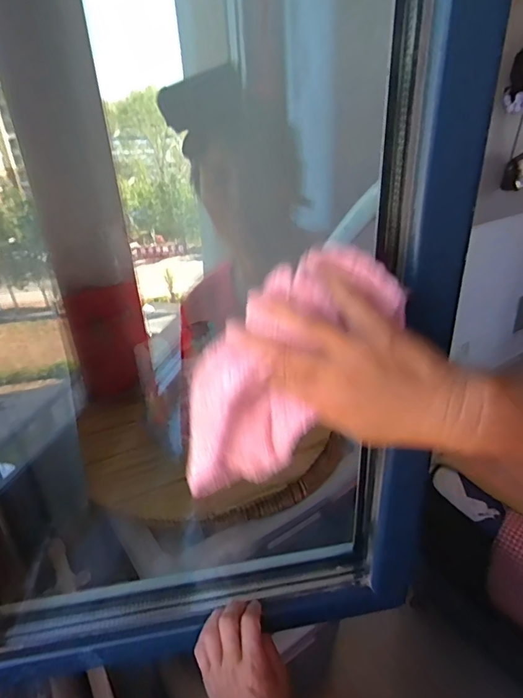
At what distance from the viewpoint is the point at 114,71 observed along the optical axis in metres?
1.511

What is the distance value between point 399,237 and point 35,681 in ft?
1.938

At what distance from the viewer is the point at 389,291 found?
0.982ft

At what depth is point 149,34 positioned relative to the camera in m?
1.495

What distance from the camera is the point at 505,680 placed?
1.227 meters

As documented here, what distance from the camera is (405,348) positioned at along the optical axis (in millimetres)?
276

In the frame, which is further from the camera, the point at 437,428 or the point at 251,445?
the point at 251,445

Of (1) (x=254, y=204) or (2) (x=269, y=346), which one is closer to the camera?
(2) (x=269, y=346)

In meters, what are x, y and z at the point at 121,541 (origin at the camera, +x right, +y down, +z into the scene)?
(-0.245, 0.336, 0.772)

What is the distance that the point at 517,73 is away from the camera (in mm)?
2007

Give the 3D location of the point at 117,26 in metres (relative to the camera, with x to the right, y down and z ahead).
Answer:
(-0.478, -1.071, 1.465)

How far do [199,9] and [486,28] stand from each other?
5.071ft

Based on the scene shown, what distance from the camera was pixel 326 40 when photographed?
1.422 metres

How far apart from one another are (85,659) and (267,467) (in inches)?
12.61

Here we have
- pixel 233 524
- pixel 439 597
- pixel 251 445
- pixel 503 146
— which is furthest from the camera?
pixel 503 146

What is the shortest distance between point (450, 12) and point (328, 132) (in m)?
1.358

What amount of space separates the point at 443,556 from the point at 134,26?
193.4 centimetres

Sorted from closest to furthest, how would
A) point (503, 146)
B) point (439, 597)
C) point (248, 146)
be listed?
point (248, 146) → point (439, 597) → point (503, 146)

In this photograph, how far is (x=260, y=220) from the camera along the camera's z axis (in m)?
0.664

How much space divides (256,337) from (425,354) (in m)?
0.112

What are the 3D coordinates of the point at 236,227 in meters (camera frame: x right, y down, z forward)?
(-0.038, -0.185, 0.671)

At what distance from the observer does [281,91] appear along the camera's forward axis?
4.709 ft

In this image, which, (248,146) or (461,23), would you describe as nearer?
(461,23)
